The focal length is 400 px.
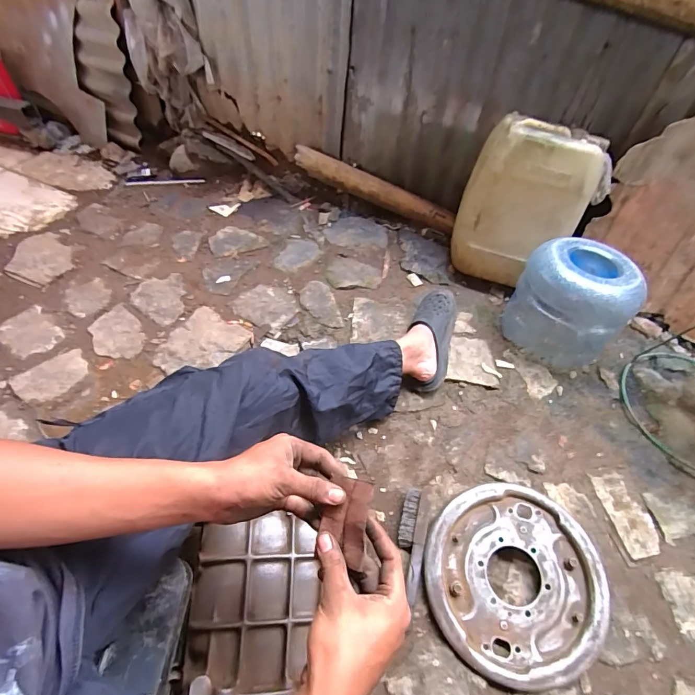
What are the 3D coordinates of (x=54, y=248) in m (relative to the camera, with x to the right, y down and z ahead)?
(-0.802, -0.271, 1.098)

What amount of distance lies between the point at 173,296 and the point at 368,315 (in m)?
0.501

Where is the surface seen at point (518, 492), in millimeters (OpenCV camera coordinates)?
(317, 270, 747)

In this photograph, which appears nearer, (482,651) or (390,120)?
(482,651)

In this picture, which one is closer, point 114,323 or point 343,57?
point 114,323

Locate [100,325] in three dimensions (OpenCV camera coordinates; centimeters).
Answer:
(-59.2, -5.3, 96.1)

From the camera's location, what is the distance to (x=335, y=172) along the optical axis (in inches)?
49.56

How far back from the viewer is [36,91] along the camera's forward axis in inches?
53.76

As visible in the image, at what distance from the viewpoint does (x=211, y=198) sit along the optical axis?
1294 millimetres

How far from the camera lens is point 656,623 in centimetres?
69.1

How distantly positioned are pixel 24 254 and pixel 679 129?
1.645 meters

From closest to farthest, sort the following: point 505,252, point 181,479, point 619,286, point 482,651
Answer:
point 181,479
point 482,651
point 619,286
point 505,252

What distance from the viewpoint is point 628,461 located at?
2.829 feet

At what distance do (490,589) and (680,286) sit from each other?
962 mm

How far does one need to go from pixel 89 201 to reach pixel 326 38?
0.860 meters

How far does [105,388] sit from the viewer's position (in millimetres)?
883

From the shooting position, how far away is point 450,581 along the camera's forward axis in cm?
69.0

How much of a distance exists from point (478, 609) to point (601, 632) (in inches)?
7.34

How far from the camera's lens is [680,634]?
68.4cm

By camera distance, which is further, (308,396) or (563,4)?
(563,4)

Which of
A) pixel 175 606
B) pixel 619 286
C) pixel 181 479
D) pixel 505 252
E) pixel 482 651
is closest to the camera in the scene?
pixel 181 479

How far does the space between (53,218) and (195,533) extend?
103.9 cm

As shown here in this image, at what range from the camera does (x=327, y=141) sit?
4.272ft
